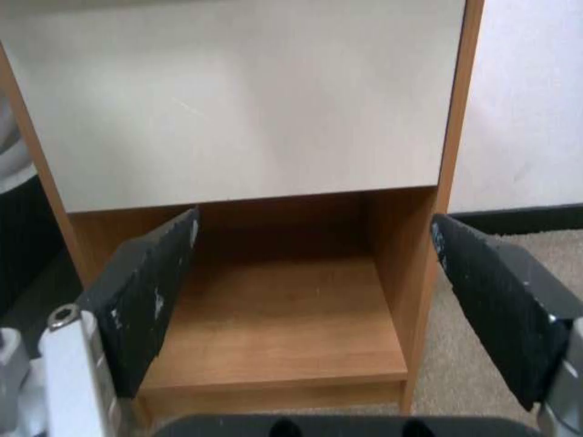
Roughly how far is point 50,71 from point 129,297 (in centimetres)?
23.8

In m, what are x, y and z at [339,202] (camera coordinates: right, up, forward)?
(0.103, 0.024, 0.614)

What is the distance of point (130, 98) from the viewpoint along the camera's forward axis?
242mm

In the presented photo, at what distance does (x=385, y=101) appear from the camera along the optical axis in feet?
0.804

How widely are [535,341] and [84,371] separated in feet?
0.330

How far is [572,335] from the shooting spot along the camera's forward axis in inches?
2.46

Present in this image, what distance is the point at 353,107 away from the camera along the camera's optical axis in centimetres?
24.7

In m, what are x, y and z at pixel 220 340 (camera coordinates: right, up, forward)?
(-0.104, -0.138, 0.440)

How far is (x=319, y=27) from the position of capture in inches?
8.74

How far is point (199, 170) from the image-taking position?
26.9cm

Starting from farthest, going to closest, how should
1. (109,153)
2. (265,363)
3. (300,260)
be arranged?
(300,260) → (265,363) → (109,153)

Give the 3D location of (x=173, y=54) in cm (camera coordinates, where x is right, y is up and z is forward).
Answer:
(-9.1, 9.6, 22.9)

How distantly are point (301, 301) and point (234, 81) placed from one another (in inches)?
12.38

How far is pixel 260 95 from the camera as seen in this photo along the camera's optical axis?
0.242 meters

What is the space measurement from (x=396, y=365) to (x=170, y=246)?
0.372m

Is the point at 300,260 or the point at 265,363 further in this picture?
the point at 300,260

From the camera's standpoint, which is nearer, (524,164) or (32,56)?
(32,56)

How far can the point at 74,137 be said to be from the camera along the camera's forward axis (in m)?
0.254

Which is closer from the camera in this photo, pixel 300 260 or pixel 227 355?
pixel 227 355

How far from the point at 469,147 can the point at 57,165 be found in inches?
26.39

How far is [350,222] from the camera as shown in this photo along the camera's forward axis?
62.0 centimetres

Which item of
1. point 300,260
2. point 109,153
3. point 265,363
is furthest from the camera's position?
point 300,260

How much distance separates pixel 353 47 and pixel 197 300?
0.398 meters
